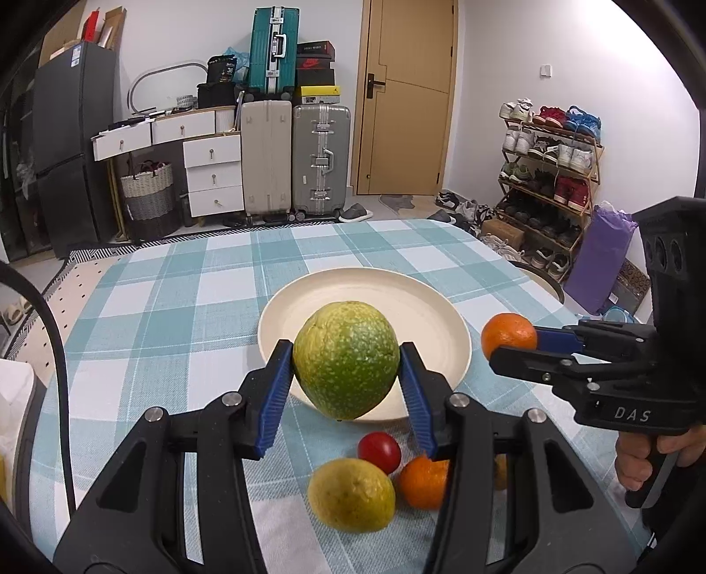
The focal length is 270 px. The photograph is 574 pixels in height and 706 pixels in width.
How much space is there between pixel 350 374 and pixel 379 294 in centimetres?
28.3

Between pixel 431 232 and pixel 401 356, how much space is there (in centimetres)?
53.6

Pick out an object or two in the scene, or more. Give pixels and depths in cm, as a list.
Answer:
- green citrus fruit [347, 360]: 9.8 cm

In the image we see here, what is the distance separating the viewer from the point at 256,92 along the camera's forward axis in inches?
64.63

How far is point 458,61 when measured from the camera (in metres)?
2.064

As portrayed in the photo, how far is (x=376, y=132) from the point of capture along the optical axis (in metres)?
2.346

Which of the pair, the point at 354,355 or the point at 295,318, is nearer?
the point at 354,355

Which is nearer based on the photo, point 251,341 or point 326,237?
point 251,341

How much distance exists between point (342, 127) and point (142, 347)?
1920 mm

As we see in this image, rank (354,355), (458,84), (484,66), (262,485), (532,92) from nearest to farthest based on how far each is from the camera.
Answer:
(354,355)
(262,485)
(532,92)
(484,66)
(458,84)

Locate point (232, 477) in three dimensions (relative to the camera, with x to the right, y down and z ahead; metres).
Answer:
(-0.025, 0.045, 0.045)

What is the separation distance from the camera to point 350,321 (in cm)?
10.6

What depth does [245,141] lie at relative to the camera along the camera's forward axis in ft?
5.420

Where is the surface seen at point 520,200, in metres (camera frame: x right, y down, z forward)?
(1.426, -0.622, 1.814)

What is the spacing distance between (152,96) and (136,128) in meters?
0.503

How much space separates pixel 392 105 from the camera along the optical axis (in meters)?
2.221

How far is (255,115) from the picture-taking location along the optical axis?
157.2 cm

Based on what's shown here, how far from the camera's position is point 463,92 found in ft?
7.453
